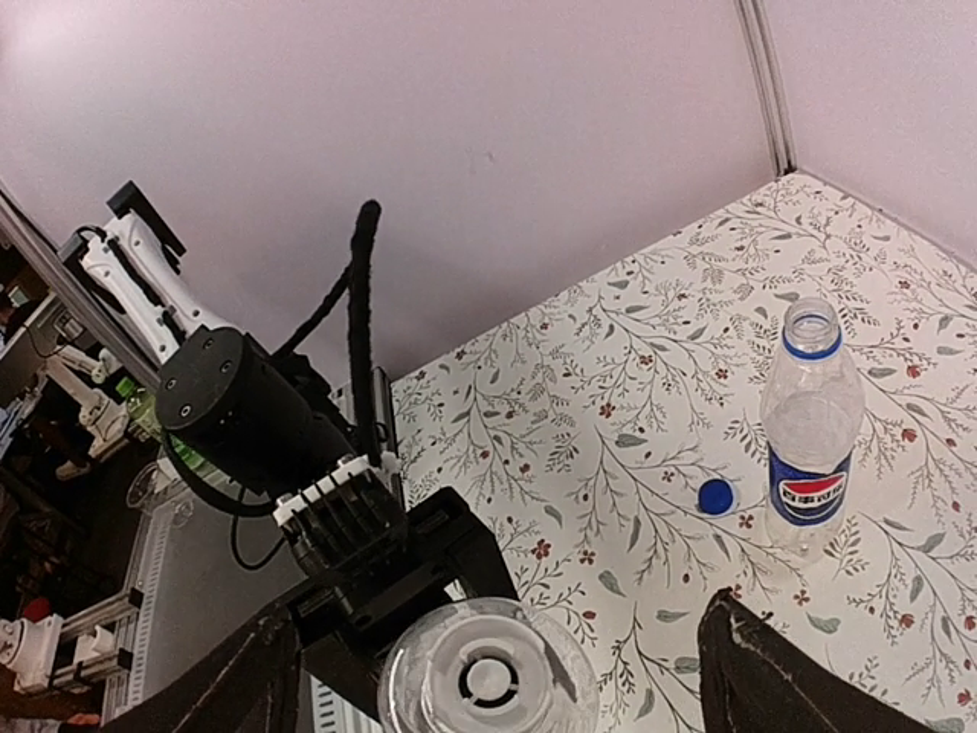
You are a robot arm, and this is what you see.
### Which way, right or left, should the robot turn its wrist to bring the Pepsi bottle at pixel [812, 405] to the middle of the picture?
right

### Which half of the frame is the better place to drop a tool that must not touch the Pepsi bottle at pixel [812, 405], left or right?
left

